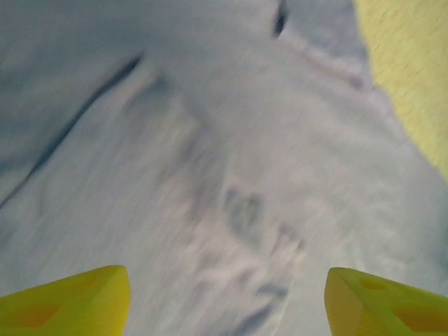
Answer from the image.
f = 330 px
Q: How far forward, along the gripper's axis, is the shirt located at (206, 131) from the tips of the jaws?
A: Still 12.1 cm.
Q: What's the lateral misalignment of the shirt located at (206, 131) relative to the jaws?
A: 1.3 cm to the left.
